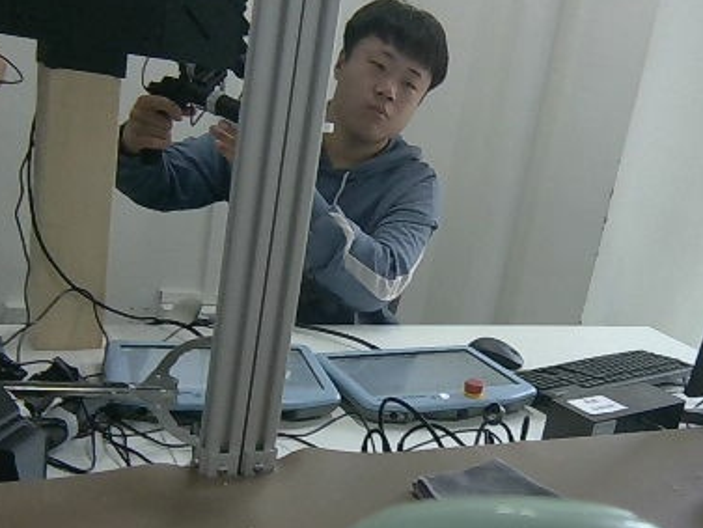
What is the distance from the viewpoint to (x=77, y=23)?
1.20 m

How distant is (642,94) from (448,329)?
1182mm

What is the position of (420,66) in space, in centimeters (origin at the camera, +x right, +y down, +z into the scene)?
(12.1, -34.0, 152.8)

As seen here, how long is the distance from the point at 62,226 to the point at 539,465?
0.75 meters

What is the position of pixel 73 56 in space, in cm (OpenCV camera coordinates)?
(-36.1, -26.9, 120.6)

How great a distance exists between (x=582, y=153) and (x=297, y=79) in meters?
2.04

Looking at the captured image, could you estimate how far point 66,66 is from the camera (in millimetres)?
1206

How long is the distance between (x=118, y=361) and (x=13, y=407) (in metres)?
0.39

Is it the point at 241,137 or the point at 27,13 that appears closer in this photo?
the point at 241,137

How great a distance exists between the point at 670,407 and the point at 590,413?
0.16 m

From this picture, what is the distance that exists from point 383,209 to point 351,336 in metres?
0.28

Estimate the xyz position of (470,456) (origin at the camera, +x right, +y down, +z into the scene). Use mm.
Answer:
(123, 199, 880)

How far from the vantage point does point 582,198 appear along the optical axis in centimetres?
258.8

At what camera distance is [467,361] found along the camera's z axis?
1.40 m

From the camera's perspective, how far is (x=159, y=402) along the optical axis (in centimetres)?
103.0

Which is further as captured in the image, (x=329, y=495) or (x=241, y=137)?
(x=329, y=495)

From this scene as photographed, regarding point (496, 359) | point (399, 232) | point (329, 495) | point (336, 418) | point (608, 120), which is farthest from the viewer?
point (608, 120)

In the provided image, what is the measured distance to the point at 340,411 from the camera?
119.6 centimetres

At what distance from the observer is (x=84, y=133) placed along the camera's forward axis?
123.5 cm

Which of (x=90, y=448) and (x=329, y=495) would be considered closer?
(x=329, y=495)

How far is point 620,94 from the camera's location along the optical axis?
247.8 centimetres

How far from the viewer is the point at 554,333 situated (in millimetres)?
1757

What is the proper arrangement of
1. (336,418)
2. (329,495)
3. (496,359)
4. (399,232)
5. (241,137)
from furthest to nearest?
(399,232) > (496,359) > (336,418) > (329,495) > (241,137)
